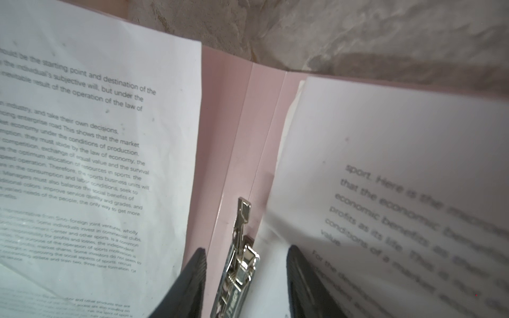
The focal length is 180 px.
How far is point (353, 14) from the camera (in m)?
0.079
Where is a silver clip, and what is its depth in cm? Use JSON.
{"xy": [242, 259], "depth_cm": 12.5}
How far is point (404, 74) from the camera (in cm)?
6.7
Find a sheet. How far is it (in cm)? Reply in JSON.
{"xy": [101, 81], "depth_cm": 9.6}
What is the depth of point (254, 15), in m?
0.123
